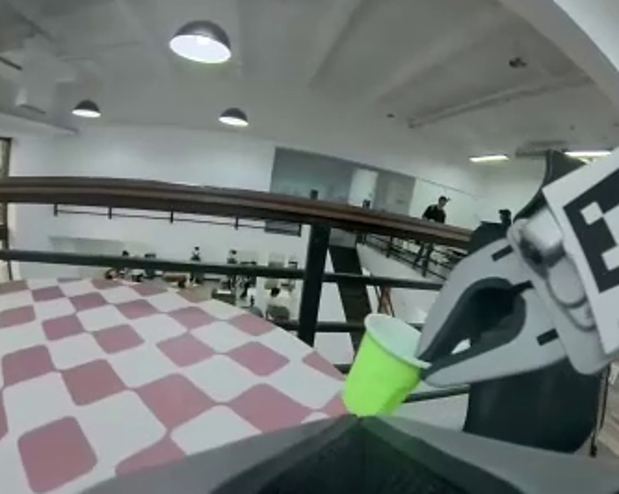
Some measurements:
[INFO] farther from viewpoint the spot at (363,394) vs the spot at (404,36): The spot at (404,36).
[INFO] measured depth of the spot at (257,212): 784 mm.
[INFO] nearest pick (the spot at (279,361), the spot at (261,25)): The spot at (279,361).
[INFO] the spot at (393,58) camera depth: 3518 mm.
[INFO] the spot at (145,394) z-depth: 275 mm.
